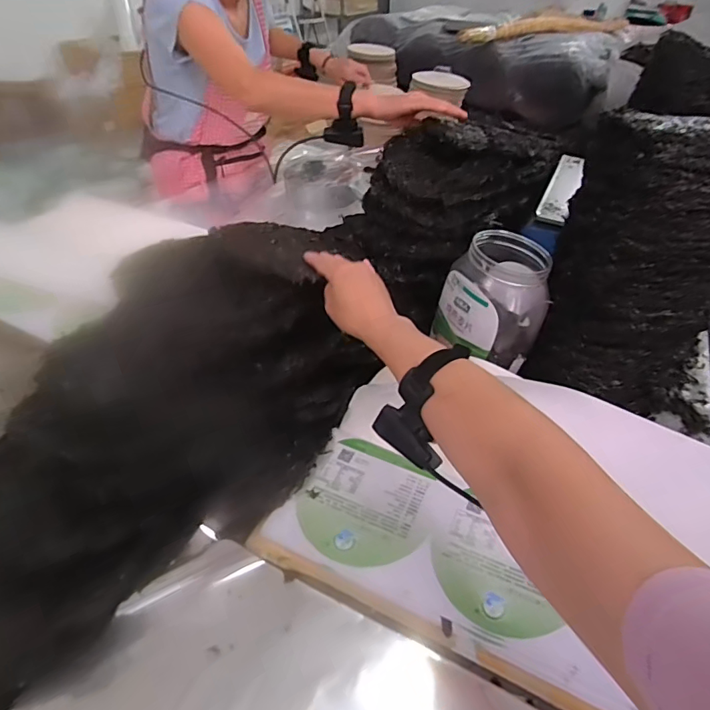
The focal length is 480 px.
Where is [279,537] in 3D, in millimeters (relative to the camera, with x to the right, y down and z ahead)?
(-76, 192, 522)

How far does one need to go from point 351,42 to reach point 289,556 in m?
1.615

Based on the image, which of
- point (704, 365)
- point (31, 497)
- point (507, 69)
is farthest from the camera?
point (507, 69)

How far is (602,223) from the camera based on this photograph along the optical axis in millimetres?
516

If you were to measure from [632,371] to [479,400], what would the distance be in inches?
13.76

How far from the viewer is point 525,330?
649mm

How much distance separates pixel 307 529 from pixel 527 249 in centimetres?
44.9

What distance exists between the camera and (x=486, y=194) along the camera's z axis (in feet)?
2.198

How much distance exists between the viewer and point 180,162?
117.8 centimetres

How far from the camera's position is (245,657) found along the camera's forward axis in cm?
45.4

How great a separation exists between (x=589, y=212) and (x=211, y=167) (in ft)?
3.162

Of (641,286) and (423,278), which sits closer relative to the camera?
(641,286)

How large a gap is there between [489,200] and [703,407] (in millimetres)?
457

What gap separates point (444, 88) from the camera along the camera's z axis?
1236 mm

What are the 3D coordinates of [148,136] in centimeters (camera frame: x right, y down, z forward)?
(-48.6, -52.5, 119.6)

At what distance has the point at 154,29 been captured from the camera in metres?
1.030

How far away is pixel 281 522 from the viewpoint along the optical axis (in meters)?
0.534

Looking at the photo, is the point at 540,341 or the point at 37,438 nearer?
the point at 37,438

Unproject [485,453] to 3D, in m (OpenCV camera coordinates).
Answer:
(0.096, 0.071, 0.343)

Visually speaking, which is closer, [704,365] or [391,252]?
[391,252]

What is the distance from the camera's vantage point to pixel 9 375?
67.7 cm

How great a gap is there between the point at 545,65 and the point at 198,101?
0.960 meters

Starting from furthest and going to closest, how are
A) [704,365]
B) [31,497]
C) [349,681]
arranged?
[704,365], [31,497], [349,681]
